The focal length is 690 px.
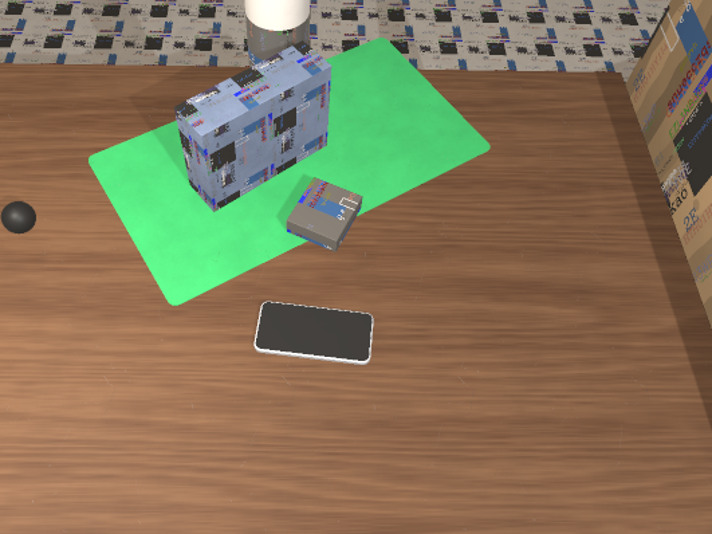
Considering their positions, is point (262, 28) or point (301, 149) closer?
point (262, 28)

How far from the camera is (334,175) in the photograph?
98.1 cm

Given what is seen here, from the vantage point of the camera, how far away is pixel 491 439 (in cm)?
79.7

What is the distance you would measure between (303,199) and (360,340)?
0.689ft

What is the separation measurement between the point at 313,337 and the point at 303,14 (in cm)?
42.6

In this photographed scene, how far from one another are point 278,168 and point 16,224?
1.152 feet

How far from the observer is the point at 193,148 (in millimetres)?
848

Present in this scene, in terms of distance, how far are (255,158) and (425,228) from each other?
24.8 centimetres

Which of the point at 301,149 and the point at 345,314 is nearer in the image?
the point at 345,314

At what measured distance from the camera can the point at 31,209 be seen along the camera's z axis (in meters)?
0.88

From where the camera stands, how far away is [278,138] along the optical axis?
0.91 m

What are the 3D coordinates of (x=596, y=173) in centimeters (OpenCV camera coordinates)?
(34.6, -13.5, 101.8)

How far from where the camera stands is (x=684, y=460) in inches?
31.60

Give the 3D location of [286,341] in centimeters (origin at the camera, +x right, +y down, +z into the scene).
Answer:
(-8.5, 9.0, 83.1)

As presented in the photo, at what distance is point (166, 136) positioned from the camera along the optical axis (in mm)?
996

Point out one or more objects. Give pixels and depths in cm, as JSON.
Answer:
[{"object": "phone", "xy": [314, 333], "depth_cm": 84.0}, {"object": "box", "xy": [255, 124], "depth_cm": 85.5}, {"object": "ball", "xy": [18, 218], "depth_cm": 85.9}]

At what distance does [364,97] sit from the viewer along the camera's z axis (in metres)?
1.07
